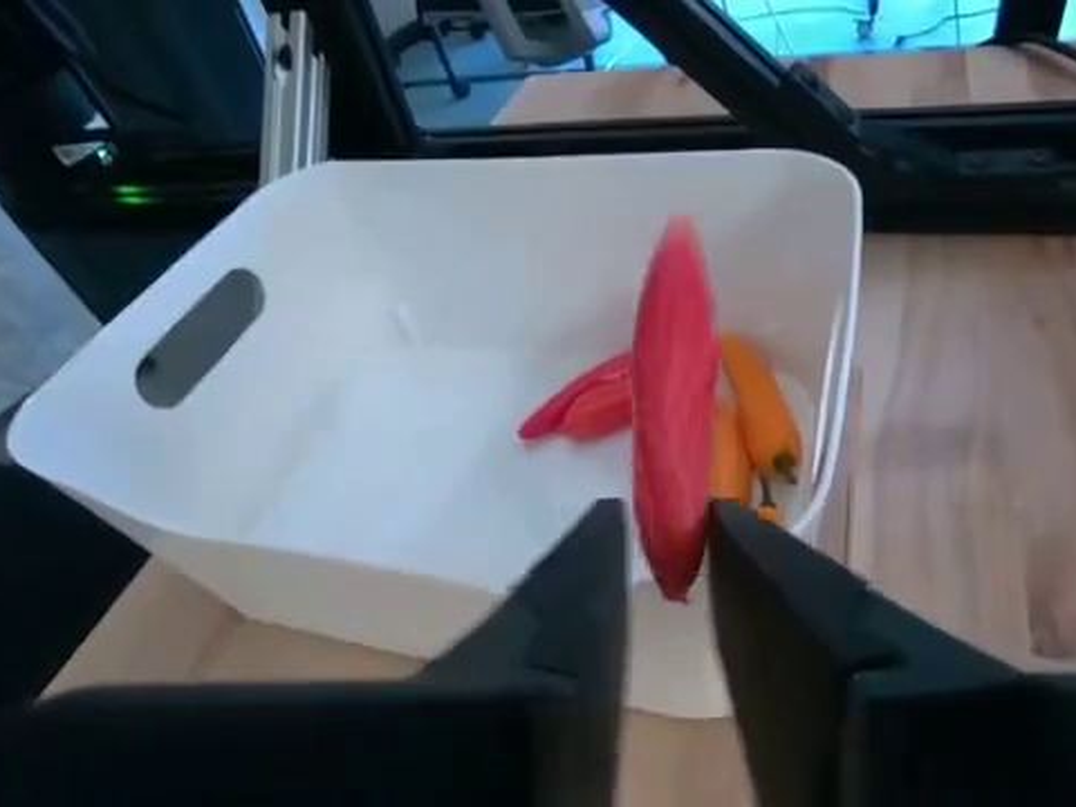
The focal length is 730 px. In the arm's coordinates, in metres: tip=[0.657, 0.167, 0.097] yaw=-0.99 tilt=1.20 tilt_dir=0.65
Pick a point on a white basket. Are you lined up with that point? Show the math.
White basket: pixel (193, 505)
Where the gripper would land if it went straight down: (679, 527)
Gap right in the picture ≈ -0.152 m
Gap up in the picture ≈ 0.076 m
Picture right, in the arm's axes = (cos(yaw), sin(yaw)) = (cos(-0.99), sin(-0.99)) = (0.549, -0.836)
Picture up, in the arm's axes = (-sin(yaw), cos(yaw)) = (0.836, 0.549)
Move = gap right × picture right + gap up × picture up = -0.152 × (0.549, -0.836) + 0.076 × (0.836, 0.549) = (-0.020, 0.169) m
New position = tip + move = (0.657, 0.167) + (-0.020, 0.169) = (0.637, 0.336) m
Distance to move = √((-0.020)² + 0.169²) = 0.170 m
Lined up (within 0.02 m)? 0.170 ≥ 0.02, so no
